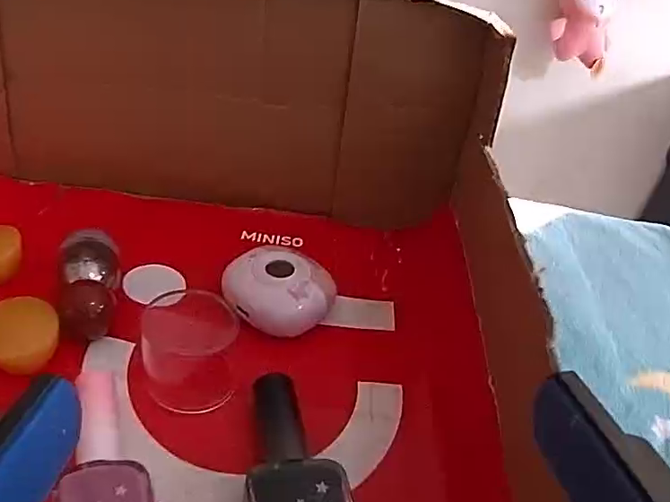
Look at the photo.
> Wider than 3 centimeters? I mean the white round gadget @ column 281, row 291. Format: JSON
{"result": true}
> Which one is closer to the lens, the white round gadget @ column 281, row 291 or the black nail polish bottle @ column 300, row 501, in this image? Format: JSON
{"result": "black nail polish bottle"}
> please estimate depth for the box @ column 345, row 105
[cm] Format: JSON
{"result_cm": 28.6}
